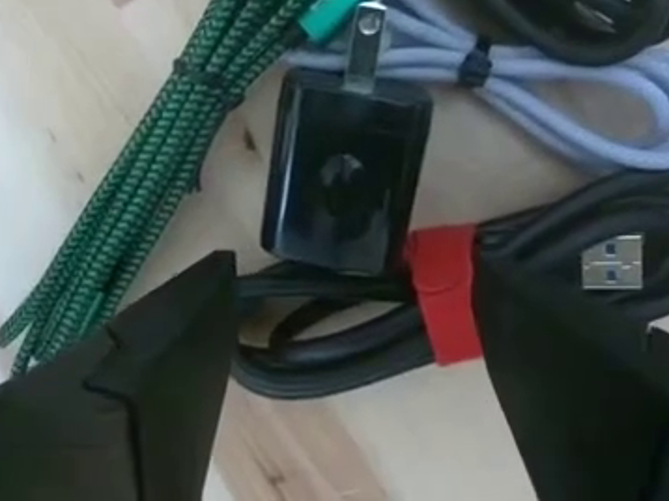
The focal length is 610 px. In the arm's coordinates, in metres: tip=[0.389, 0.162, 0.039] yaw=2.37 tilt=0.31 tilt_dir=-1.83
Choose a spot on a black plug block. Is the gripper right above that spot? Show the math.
Black plug block: pixel (342, 174)
Spot straight below the gripper: (363, 247)
Offset right in the image: about -0.004 m
Offset up in the image: about 0.016 m
Image right, in the arm's axes = (cos(yaw), sin(yaw)) = (cos(2.37), sin(2.37)) = (-0.717, 0.697)
Image up, in the arm's axes = (-sin(yaw), cos(yaw)) = (-0.697, -0.717)
Move = offset right * image right + offset up * image up = -0.004 * (-0.717, 0.697) + 0.016 * (-0.697, -0.717) = (-0.008, -0.014) m
New position = tip + move = (0.389, 0.162) + (-0.008, -0.014) = (0.381, 0.148) m
Distance to move = sqrt((-0.008)^2 + (-0.014)^2) = 0.016 m
Lined up (within 0.02 m)? 0.016 < 0.02, so yes
